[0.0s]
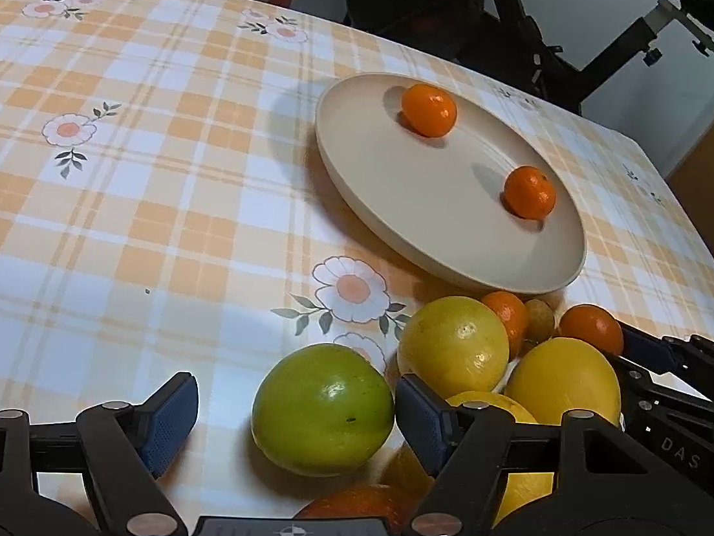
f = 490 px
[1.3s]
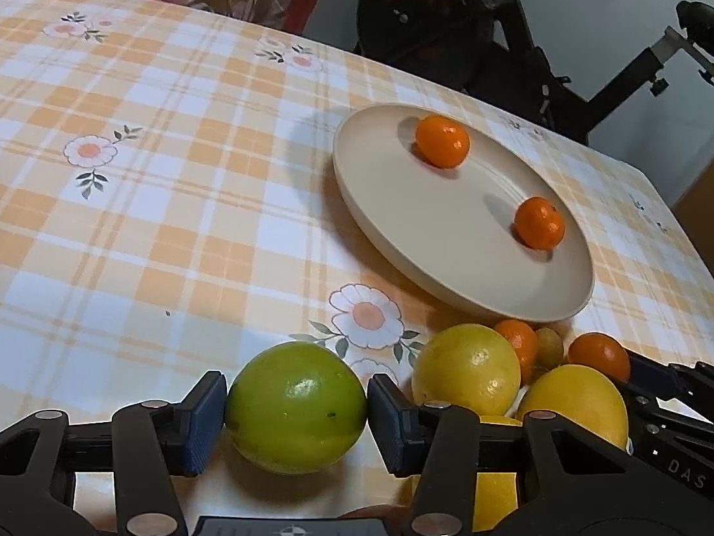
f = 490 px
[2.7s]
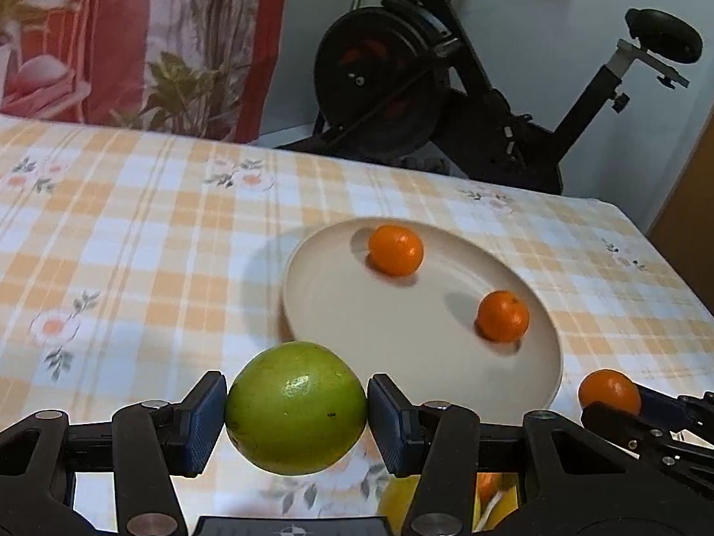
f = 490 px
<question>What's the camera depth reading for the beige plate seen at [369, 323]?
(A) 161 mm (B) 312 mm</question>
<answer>(B) 312 mm</answer>
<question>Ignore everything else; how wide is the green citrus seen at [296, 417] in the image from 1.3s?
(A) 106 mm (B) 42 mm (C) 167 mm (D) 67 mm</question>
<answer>(B) 42 mm</answer>
